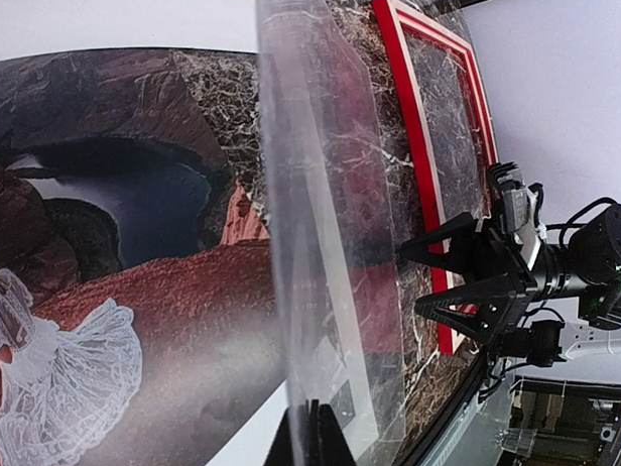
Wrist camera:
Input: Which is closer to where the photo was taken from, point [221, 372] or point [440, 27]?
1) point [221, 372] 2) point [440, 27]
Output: 1
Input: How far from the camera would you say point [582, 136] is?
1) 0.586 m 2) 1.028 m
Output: 1
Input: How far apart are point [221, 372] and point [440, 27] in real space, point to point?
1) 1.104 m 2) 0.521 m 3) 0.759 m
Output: 2
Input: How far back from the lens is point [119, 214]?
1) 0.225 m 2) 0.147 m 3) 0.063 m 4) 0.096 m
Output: 2
